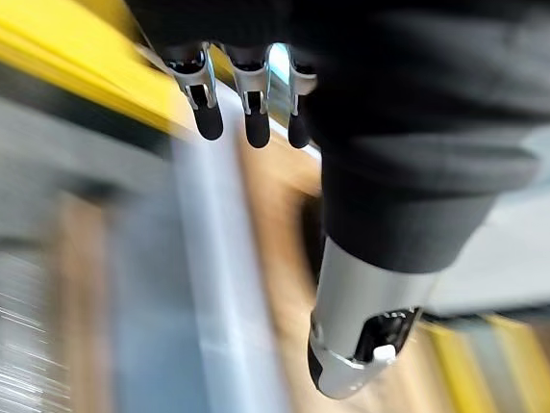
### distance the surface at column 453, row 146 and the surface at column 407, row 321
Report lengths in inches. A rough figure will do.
2

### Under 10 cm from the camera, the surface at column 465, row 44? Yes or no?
yes

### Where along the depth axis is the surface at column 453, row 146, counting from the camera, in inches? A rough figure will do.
2

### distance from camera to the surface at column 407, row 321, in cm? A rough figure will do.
8

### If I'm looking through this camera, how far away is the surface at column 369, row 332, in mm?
91

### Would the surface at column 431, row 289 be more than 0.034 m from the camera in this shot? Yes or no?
yes

